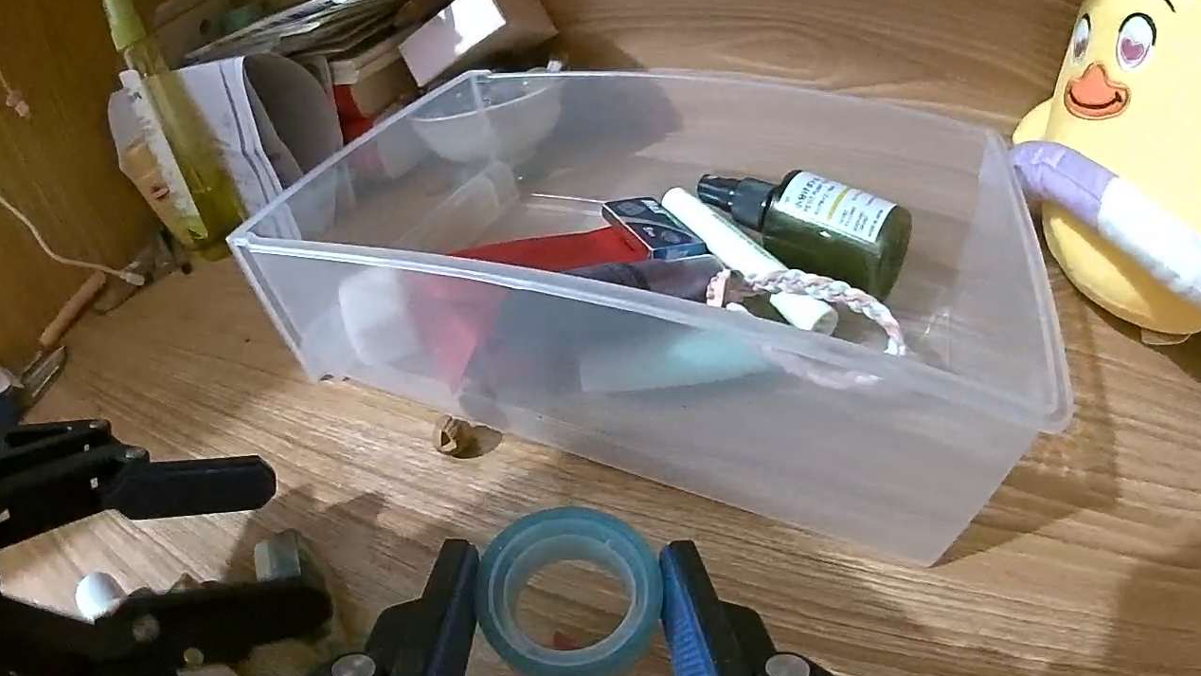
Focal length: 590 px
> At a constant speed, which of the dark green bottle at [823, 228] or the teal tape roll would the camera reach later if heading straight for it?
the dark green bottle
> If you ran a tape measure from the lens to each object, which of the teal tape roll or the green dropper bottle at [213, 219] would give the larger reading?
the green dropper bottle
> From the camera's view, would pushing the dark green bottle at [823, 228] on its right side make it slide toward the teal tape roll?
yes
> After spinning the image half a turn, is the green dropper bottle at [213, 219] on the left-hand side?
no
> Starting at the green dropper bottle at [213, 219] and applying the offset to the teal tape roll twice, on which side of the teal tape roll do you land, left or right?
right
